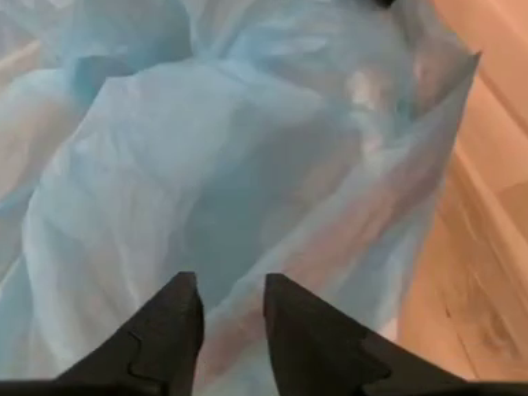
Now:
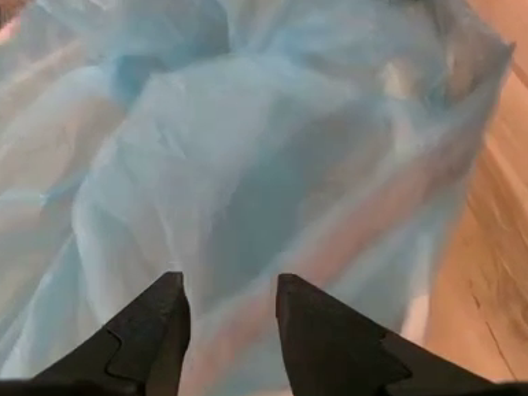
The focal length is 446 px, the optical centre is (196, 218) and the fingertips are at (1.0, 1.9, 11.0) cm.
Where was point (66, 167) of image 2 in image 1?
[19, 177]
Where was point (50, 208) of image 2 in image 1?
[0, 221]
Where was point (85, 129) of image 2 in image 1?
[40, 136]
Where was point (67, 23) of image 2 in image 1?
[21, 23]
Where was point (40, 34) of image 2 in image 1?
out of view
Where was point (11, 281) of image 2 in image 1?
out of view
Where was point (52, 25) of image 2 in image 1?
[7, 24]
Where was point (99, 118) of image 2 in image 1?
[54, 124]
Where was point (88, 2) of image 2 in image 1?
out of view
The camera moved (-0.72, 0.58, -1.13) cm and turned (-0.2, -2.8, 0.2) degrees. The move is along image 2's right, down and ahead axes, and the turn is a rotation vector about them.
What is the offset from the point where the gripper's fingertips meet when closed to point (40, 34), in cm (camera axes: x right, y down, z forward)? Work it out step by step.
Same point in image 1: out of view, so can't triangulate
Depth by eye ≈ 20.8 cm
Right of the camera = (x - centre x) * depth / focal length = (40 - 196) * 20.8 / 446 = -7.3 cm
Down from the camera = (y - centre y) * depth / focal length = (34 - 218) * 20.8 / 446 = -8.6 cm
Offset = (right, down, depth) - fingertips = (-7.3, -8.6, 20.8) - (1.0, 1.9, 11.0) = (-8.3, -10.5, 9.8) cm
Between the fingers? no
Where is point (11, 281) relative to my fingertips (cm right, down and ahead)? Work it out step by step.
Same point in image 1: out of view, so can't triangulate
Depth by eye ≈ 19.2 cm
Right of the camera = (x - centre x) * depth / focal length = (11 - 196) * 19.2 / 446 = -8.0 cm
Down from the camera = (y - centre y) * depth / focal length = (281 - 218) * 19.2 / 446 = 2.7 cm
Offset = (right, down, depth) - fingertips = (-8.0, 2.7, 19.2) - (1.0, 1.9, 11.0) = (-9.0, 0.8, 8.2) cm
Between the fingers? no
